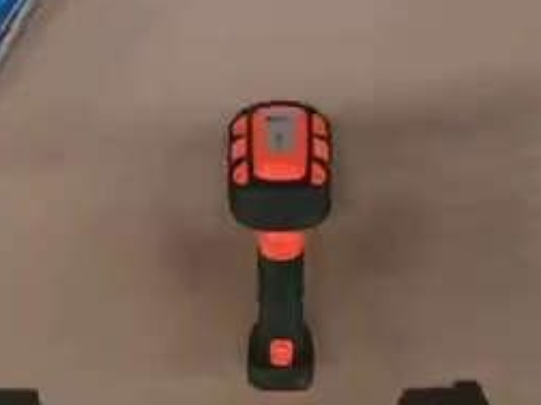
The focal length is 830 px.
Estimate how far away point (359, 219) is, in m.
0.626
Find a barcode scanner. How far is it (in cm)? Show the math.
Pixel: (278, 140)
Opposite edges: (279, 101), (279, 388)
Apparent span = 388 - 101 = 287 px
Physical span ≈ 20.1 cm
Depth = focal length · physical span / apparent span = 830 · 20.1 / 287 = 58.1 cm
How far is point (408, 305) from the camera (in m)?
0.641
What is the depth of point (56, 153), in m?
0.615
